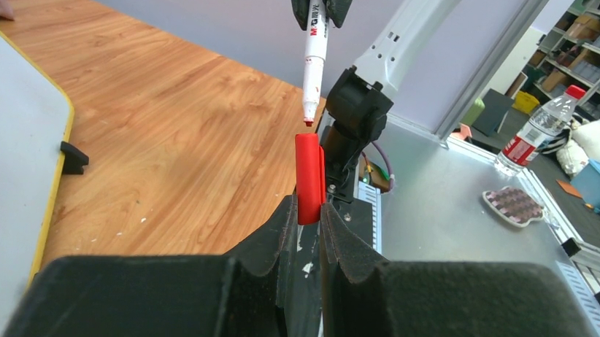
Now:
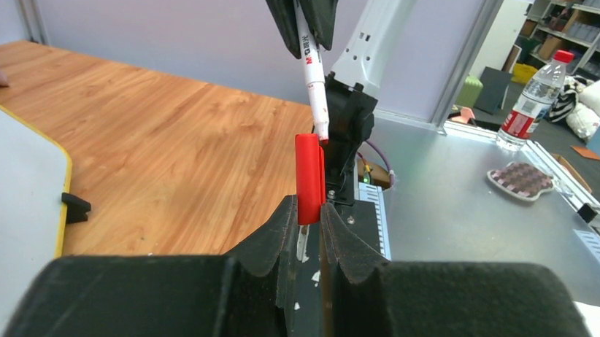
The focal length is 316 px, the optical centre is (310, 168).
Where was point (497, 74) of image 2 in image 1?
[500, 98]
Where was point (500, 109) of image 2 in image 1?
[496, 132]
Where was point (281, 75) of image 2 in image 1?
[295, 60]
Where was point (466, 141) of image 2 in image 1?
[466, 158]
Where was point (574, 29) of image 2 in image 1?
[580, 67]
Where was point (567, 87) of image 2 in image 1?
[563, 122]
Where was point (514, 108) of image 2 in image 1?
[518, 134]
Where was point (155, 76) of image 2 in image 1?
[167, 38]
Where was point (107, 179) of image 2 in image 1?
[108, 135]
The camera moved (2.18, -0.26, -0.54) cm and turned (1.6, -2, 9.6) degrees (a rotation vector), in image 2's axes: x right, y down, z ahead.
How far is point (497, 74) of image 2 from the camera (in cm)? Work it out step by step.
In image 1: (500, 98)
Lens distortion: small
Corrected for the turn = (500, 98) rotated by (-1.6, 2, -9.6) degrees = (500, 74)
Disparity in x = 500 − 497 = 3 px, too small to triangulate
Depth by eye ≈ 340.4 cm
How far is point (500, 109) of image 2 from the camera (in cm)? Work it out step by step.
In image 1: (496, 132)
Lens distortion: small
Corrected for the turn = (496, 132) rotated by (-1.6, 2, -9.6) degrees = (502, 108)
Disparity in x = 502 − 500 = 2 px, too small to triangulate
Depth by eye ≈ 355.4 cm
